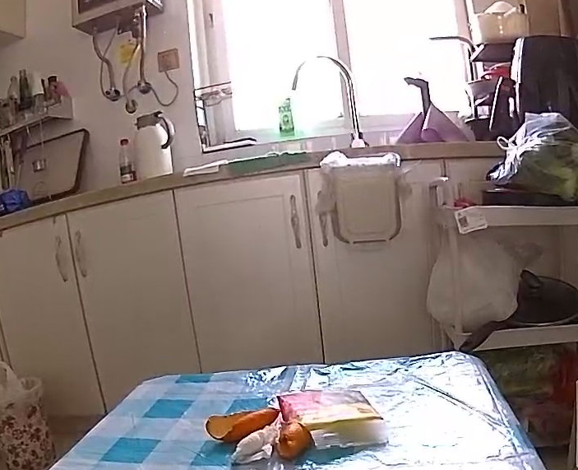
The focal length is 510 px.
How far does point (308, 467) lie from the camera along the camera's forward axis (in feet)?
1.398

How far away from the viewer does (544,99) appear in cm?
125.0

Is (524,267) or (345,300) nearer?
(524,267)

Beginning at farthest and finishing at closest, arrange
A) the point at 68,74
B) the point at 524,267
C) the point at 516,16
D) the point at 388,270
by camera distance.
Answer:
the point at 68,74
the point at 516,16
the point at 388,270
the point at 524,267

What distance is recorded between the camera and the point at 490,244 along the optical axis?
1065mm

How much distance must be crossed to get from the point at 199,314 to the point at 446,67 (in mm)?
1267

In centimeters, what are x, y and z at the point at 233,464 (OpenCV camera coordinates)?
(-5.6, 21.8, 44.8)

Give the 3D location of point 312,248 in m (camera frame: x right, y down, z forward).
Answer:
(0.063, 0.035, 1.358)

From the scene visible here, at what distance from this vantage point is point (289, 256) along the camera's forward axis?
137.3 cm

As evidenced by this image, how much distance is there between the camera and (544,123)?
101.6 cm

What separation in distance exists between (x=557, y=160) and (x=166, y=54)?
1526 millimetres

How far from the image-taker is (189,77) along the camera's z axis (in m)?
1.925

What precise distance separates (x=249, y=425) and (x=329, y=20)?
1758 mm

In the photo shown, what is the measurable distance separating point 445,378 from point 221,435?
28.7 centimetres

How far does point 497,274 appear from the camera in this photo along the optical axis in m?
1.045

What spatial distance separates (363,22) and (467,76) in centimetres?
44.4

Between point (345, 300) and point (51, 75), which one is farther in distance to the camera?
point (51, 75)

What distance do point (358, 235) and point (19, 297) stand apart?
111.7 cm

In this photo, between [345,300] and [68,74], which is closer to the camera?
[345,300]

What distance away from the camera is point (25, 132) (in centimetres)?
191.5

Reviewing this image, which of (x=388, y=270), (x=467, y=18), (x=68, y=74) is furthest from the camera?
(x=68, y=74)

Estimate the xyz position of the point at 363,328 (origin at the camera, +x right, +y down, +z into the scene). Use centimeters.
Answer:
(20.2, 25.1, 134.0)

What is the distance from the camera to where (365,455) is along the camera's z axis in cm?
43.5
